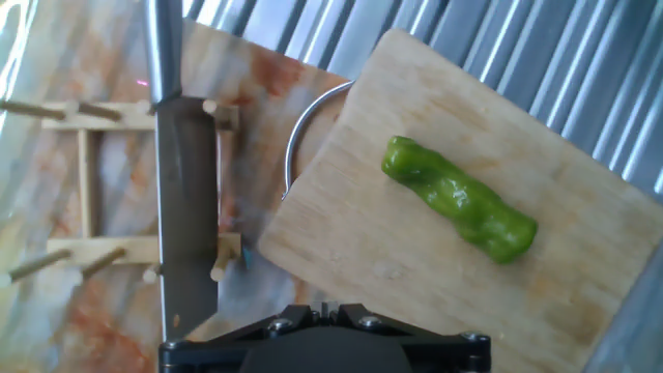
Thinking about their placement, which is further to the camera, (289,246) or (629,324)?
(629,324)

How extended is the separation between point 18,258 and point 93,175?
0.094m

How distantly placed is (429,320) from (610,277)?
0.602 ft

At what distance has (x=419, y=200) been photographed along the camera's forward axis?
423mm

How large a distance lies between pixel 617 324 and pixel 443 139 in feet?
0.884

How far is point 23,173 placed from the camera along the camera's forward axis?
39.3 cm

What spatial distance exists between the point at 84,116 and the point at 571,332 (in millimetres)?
481

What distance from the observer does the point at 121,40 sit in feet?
1.302

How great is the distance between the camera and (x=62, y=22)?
390 mm

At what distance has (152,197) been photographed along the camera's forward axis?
0.407m

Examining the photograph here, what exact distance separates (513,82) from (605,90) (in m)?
0.095

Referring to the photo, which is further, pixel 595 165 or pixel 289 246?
pixel 595 165

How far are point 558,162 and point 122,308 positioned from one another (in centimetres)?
41.5

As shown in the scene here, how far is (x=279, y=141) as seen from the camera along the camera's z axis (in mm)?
419

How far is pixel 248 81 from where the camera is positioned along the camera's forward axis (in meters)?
0.413

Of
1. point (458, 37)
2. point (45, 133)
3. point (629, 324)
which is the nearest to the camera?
point (45, 133)

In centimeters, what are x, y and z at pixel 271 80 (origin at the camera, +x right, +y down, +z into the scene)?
(-5.6, -9.1, 41.5)

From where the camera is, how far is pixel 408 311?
430mm

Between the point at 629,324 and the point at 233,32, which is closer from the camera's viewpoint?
the point at 233,32

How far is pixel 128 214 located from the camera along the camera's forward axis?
0.405m

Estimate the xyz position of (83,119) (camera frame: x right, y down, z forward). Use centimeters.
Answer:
(-20.6, -5.1, 38.5)

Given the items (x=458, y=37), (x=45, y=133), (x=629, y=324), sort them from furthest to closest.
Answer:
(x=629, y=324), (x=458, y=37), (x=45, y=133)

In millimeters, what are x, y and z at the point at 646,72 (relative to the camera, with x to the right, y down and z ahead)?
(308, -109, 463)
